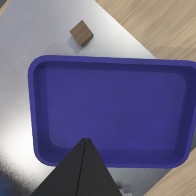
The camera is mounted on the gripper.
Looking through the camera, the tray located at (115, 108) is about 23 cm away.
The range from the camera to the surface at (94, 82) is 22 cm.
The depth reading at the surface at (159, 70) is 22 cm.
